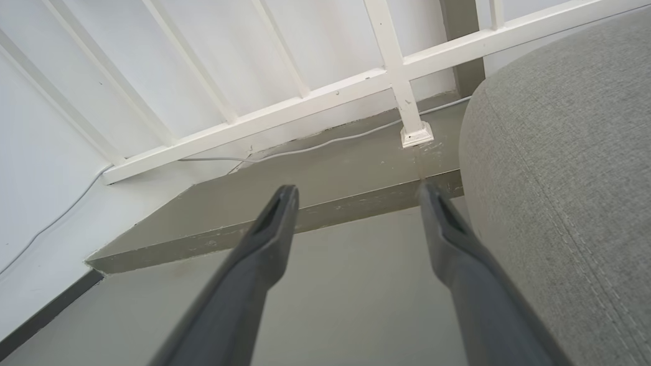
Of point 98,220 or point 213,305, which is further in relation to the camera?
point 98,220

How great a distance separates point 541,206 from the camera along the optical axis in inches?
7.27

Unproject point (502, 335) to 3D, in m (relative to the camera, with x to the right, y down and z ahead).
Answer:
(0.035, 0.031, 0.059)

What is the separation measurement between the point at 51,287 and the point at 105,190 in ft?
1.052

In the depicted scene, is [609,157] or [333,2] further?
[333,2]

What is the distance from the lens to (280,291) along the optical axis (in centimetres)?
62.9

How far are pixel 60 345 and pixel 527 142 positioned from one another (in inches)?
44.25

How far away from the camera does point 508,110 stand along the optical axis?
0.250 meters

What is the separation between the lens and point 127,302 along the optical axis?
0.829 meters

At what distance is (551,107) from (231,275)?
0.822ft

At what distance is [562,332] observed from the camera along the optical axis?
0.499 feet

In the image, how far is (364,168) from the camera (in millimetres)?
693

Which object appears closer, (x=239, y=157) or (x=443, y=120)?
(x=443, y=120)

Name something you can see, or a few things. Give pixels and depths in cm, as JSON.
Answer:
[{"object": "white railing", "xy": [384, 38], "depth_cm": 55.5}, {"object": "raised floor step", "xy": [323, 195], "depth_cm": 68.3}]

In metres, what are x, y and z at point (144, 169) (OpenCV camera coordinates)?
(-0.484, -0.036, 0.845)

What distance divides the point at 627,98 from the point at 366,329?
45.1 cm

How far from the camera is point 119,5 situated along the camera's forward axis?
2.649ft

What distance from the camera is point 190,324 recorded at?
65mm
